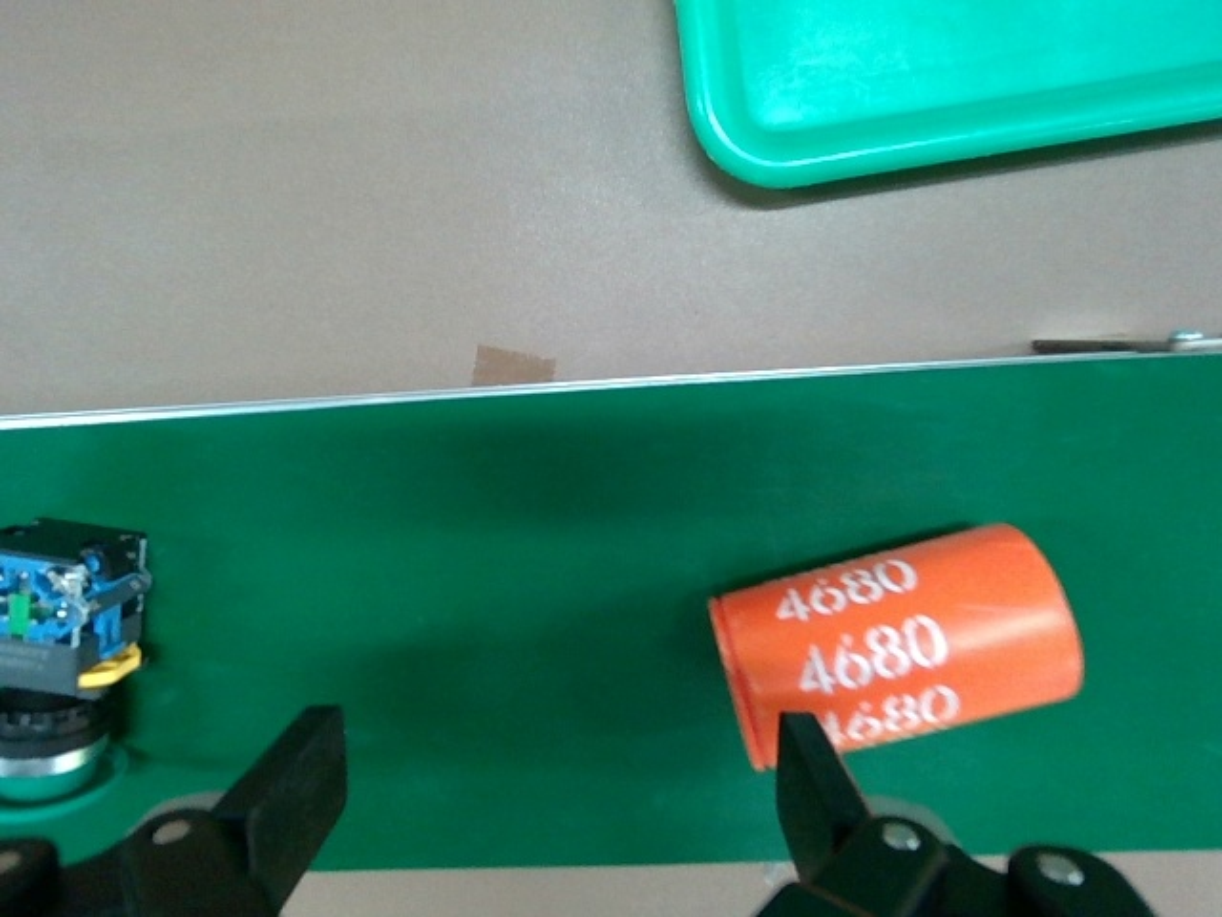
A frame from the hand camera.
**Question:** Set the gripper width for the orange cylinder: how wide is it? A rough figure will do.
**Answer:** Just about 4 cm.

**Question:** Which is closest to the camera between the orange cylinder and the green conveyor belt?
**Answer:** The orange cylinder, it seems.

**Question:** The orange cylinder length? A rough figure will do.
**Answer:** It measures roughly 8 cm.

